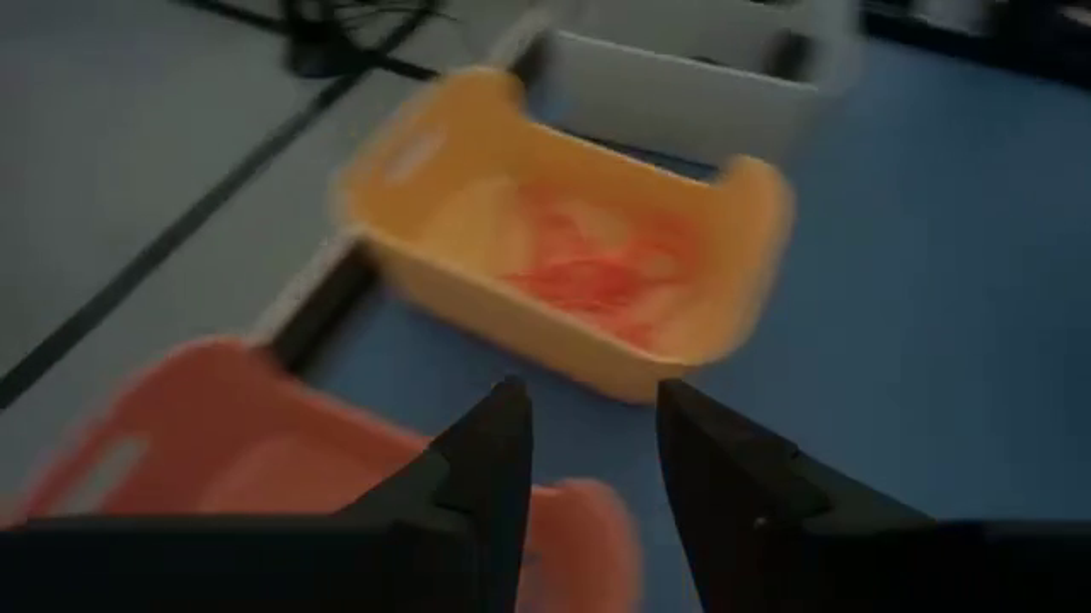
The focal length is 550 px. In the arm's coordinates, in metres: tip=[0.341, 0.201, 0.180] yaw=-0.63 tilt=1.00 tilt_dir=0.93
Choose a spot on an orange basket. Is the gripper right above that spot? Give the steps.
Orange basket: at (205, 443)
Where the gripper would land: (565, 583)
Offset right in the picture ≈ -0.165 m
Offset up in the picture ≈ 0.052 m
Picture right, in the arm's axes = (cos(yaw), sin(yaw)) = (cos(-0.63), sin(-0.63)) = (0.808, -0.589)
Picture up, in the arm's axes = (-sin(yaw), cos(yaw)) = (0.589, 0.808)
Move = offset right × picture right + offset up × picture up = -0.165 × (0.808, -0.589) + 0.052 × (0.589, 0.808) = (-0.103, 0.139) m
Target = tip + move = (0.341, 0.201) + (-0.103, 0.139) = (0.238, 0.340) m
Distance to move = √((-0.103)² + 0.139²) = 0.173 m
Lined up (within 0.02 m)? 0.173 ≥ 0.02, so no
